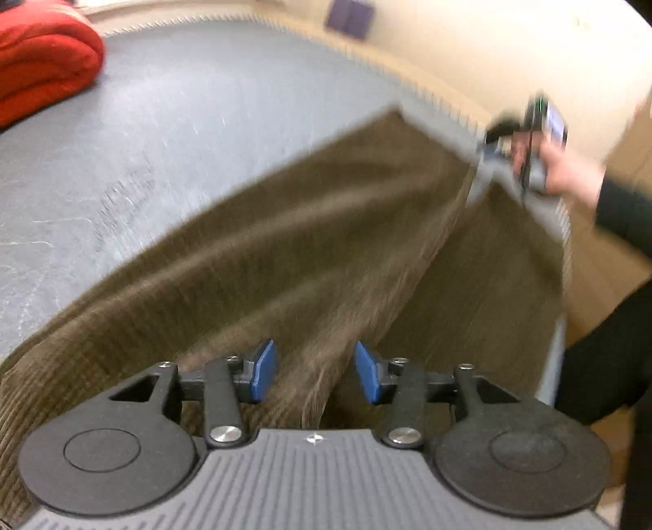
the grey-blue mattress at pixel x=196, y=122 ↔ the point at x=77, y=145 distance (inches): 8.0
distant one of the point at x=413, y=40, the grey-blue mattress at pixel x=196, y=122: point at x=413, y=40
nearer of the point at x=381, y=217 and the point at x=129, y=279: point at x=129, y=279
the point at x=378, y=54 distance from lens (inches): 34.2
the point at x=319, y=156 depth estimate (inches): 16.4
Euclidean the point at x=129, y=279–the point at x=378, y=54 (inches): 43.6
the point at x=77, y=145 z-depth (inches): 13.0
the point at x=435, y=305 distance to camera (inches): 12.7
